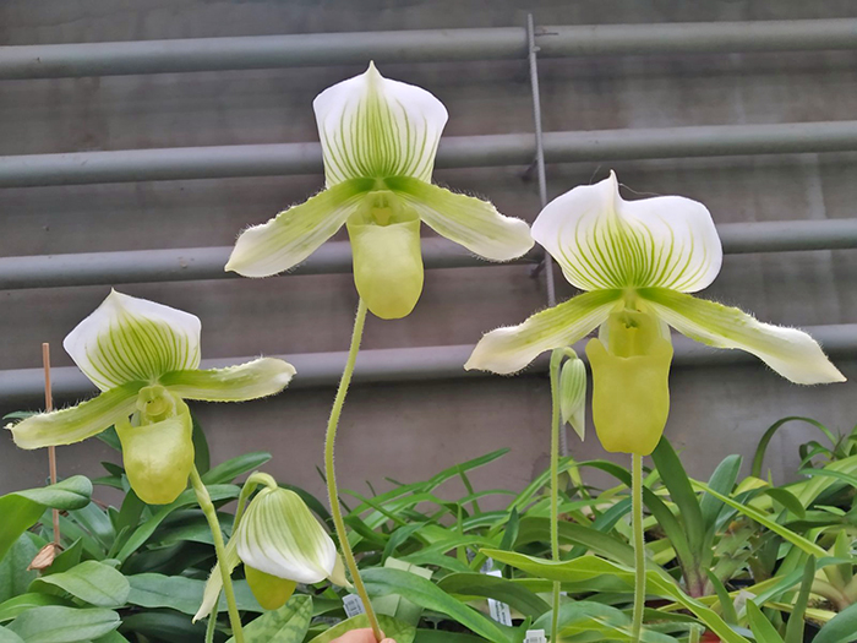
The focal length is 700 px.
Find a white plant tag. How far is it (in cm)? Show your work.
Location: (500, 606)
Endpoints: (491, 571), (503, 624)
Apparent size = sqrt((503 - 491)^2 + (624 - 571)^2) = 54 px
True size ≈ 2.3 cm
Distance from the camera = focal length * true size / apparent size = 700 * 2.3 / 54 = 29.8 cm
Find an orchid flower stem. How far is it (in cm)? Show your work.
Location: (332, 472)
Endpoints: (361, 298), (376, 638)
Apparent size = sqrt((376 - 361)^2 + (638 - 298)^2) = 340 px
True size ≈ 9.5 cm
Distance from the camera = focal length * true size / apparent size = 700 * 9.5 / 340 = 19.6 cm
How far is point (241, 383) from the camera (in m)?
0.21
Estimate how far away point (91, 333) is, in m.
0.20
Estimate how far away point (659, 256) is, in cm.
18.3
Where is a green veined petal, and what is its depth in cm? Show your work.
Location: (743, 334)
Endpoints: (638, 290), (844, 376)
Apparent size = sqrt((844 - 638)^2 + (376 - 290)^2) = 223 px
True size ≈ 6.0 cm
Distance from the camera = focal length * true size / apparent size = 700 * 6.0 / 223 = 18.8 cm
